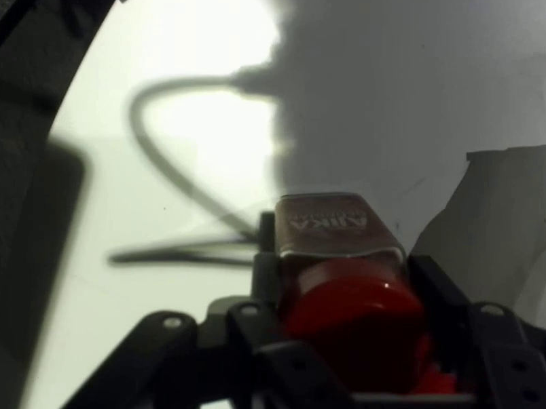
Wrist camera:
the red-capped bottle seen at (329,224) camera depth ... 18 cm.
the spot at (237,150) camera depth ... 24 cm.
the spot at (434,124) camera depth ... 23 cm.
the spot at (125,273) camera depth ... 26 cm.
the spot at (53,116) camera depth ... 24 cm.
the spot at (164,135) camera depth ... 24 cm.
